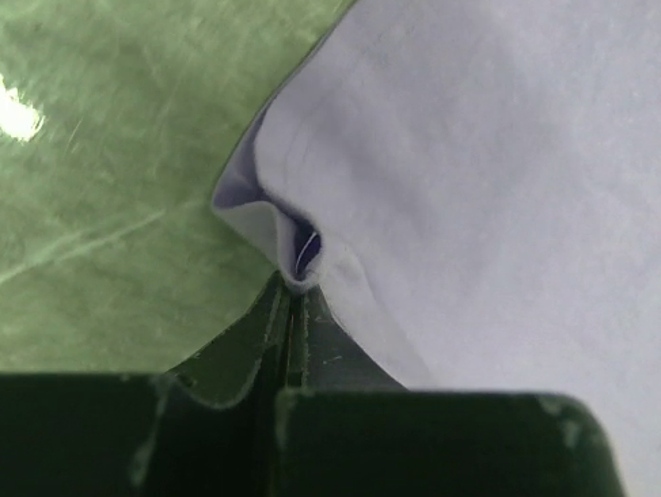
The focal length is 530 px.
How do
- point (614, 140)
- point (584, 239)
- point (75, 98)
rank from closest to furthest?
point (75, 98)
point (614, 140)
point (584, 239)

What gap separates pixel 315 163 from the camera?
182 millimetres

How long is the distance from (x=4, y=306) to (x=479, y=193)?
17.4cm

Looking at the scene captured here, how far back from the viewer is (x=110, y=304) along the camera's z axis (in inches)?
7.06

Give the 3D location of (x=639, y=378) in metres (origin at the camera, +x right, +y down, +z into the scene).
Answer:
(0.180, 0.075, 0.314)

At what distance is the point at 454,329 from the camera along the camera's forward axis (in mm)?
242

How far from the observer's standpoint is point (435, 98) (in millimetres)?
187

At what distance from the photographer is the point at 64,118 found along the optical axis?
0.487ft

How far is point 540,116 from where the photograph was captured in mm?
206

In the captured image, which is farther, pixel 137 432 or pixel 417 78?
pixel 417 78

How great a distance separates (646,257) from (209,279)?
0.710 feet

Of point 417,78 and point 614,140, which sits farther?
point 614,140

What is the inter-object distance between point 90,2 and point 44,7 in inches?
0.46

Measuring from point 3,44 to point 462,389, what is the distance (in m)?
0.15

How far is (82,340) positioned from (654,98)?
0.807 ft

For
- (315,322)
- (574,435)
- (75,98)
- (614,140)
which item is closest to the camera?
(574,435)

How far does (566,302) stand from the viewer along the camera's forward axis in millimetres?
261

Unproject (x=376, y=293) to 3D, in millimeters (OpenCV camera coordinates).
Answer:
(19, 18, 217)

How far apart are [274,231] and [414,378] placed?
0.361ft

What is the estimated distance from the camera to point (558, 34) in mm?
193

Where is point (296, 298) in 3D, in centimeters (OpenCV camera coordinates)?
(-0.8, 1.1, 12.3)

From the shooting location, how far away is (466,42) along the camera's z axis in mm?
181

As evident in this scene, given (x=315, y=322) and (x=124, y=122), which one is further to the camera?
(x=124, y=122)
